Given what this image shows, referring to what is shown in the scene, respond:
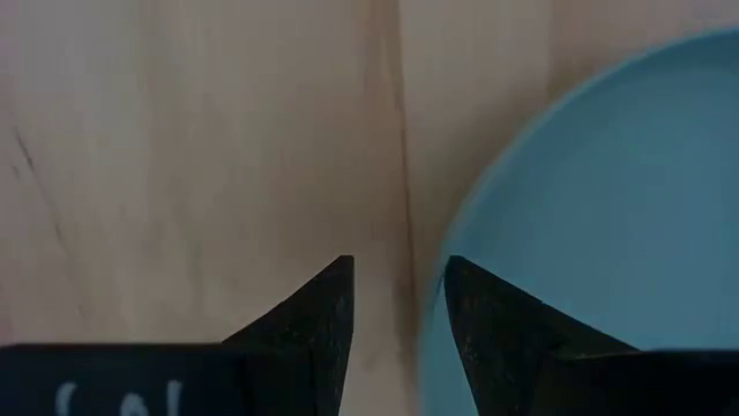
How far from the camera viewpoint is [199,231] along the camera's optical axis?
0.365ft

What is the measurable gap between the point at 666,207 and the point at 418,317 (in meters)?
0.095

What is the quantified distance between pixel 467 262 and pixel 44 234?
0.389 ft

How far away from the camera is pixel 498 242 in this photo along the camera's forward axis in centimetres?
12.4

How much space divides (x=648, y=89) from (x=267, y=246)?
13.0 cm

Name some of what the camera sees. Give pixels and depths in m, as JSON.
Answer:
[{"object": "light blue plate", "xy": [601, 208], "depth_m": 0.127}]

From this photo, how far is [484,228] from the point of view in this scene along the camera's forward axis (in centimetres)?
12.2

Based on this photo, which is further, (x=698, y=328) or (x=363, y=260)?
(x=698, y=328)

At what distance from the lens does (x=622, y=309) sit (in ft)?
0.449

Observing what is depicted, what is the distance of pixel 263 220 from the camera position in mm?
113

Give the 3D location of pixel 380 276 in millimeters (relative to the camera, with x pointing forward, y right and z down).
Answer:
(123, 3, 21)

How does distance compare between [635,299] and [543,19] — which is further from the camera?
[635,299]

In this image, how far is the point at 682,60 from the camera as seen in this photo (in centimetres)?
11.5

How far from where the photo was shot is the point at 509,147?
119mm

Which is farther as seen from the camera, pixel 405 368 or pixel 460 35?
pixel 405 368

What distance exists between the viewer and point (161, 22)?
0.099 m

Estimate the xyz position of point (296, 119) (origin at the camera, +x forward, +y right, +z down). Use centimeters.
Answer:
(10.9, -2.2, -2.7)

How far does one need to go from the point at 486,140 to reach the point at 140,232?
10.9 cm
